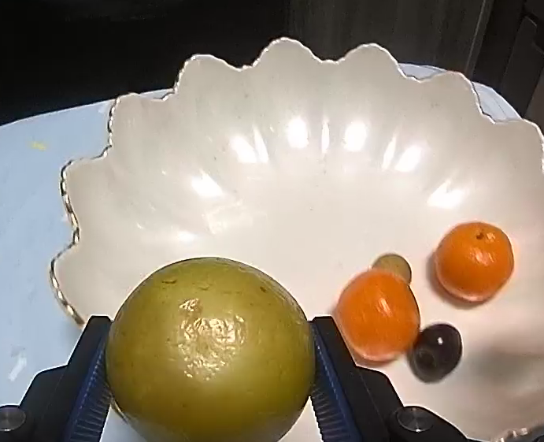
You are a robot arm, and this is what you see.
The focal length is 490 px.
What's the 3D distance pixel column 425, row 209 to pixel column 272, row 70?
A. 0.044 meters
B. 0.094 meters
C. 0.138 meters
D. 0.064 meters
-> C.
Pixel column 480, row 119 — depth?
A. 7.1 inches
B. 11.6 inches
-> B.
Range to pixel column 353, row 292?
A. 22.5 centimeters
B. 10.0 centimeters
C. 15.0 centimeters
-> A.
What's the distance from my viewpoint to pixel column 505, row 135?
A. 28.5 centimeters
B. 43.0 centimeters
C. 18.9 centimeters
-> A.
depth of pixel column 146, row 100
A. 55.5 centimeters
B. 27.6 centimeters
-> B.
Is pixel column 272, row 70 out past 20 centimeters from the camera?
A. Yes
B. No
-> A.
